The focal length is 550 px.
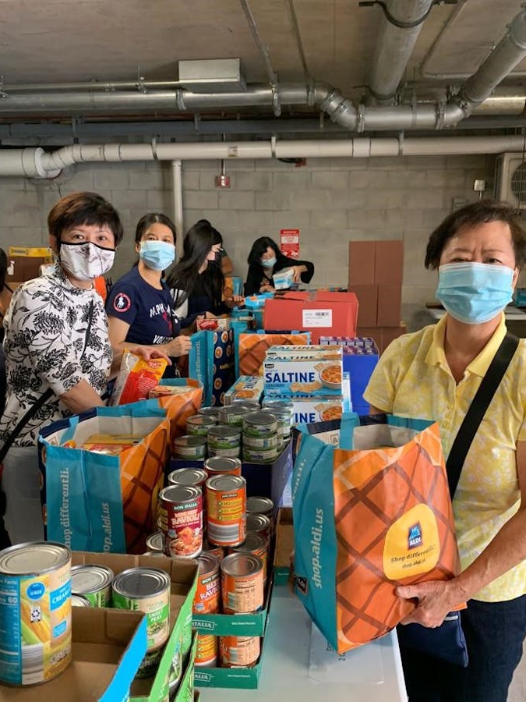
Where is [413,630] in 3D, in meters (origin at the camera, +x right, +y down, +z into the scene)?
(0.33, 0.61, 1.21)

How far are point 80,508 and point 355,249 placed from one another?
3.22m

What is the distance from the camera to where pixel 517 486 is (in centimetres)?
120

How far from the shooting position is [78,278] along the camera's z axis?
6.05 feet

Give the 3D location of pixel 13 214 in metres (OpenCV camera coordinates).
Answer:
(-3.04, -1.66, 6.73)

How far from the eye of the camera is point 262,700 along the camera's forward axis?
3.15 ft

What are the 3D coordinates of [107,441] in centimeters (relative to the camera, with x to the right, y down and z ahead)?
(-39, 23, 138)

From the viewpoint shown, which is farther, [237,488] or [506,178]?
[506,178]

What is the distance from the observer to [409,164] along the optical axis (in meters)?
6.17

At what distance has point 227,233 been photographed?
647 centimetres

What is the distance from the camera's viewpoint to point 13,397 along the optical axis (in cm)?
174

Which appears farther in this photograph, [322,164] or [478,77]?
[322,164]

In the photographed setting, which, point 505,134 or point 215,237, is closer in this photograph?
point 215,237

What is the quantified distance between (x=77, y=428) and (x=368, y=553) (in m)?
0.79

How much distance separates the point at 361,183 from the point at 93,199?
16.1 feet

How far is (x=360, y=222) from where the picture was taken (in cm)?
635

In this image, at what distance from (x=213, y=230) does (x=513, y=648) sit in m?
2.87

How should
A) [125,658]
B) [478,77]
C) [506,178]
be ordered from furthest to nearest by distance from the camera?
[506,178]
[478,77]
[125,658]

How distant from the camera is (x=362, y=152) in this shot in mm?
5708

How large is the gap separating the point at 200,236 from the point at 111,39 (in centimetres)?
184

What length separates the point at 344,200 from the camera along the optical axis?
633cm

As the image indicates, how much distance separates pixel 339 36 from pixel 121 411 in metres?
3.70

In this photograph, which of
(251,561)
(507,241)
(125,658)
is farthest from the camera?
(507,241)
